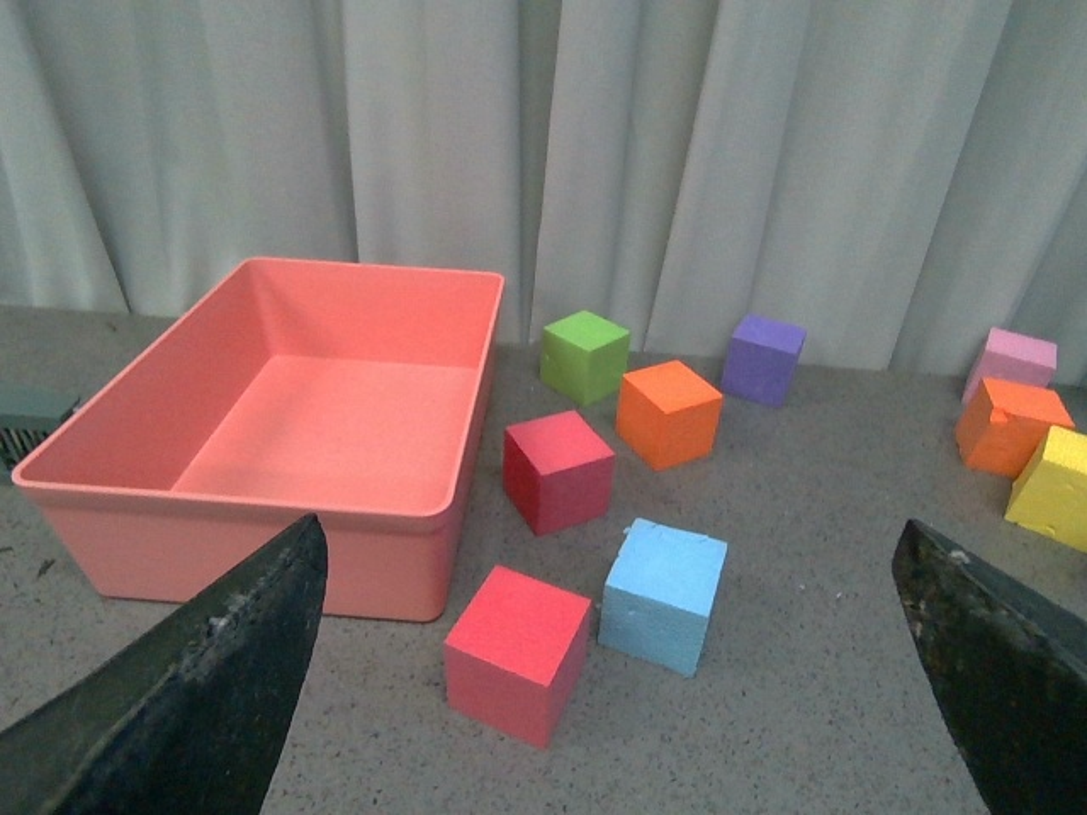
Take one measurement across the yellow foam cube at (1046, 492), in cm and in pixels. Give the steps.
Real size ≈ 7.9 cm
Edges: (1046, 433), (1046, 535)
Size in the image = 535 - 433 = 102 px
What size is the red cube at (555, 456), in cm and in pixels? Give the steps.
Real size ≈ 8.1 cm
Edges: (545, 416), (572, 524)
Size in the image = √((572 - 545)² + (524 - 416)²) = 111 px
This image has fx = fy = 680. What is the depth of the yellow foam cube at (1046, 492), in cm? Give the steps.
Depth = focal length · real size / size in the image = 680 · 7.9 / 102 = 52.7 cm
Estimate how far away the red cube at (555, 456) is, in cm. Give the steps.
Depth = focal length · real size / size in the image = 680 · 8.1 / 111 = 49.6 cm
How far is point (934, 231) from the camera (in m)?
0.668
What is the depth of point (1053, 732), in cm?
7.2
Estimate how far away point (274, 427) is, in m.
0.578
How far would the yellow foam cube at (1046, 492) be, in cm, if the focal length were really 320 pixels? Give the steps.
Depth = focal length · real size / size in the image = 320 · 7.9 / 102 = 24.8 cm
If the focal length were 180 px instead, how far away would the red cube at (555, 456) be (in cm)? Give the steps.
Depth = focal length · real size / size in the image = 180 · 8.1 / 111 = 13.1 cm
